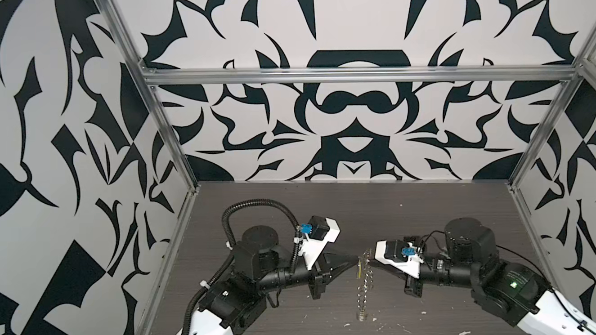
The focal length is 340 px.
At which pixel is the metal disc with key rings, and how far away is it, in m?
(365, 282), 0.650 m
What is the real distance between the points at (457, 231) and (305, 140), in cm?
74.3
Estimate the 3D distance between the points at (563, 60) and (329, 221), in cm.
85.5
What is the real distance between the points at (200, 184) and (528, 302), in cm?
111.8
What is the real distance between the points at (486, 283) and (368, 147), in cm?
72.0
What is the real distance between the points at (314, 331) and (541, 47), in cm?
96.9
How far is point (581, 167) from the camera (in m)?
0.945
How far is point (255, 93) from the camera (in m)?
1.007
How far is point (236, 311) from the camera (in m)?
0.515
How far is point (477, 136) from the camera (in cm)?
113.2
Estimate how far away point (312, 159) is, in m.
1.197
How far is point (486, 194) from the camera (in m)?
1.238
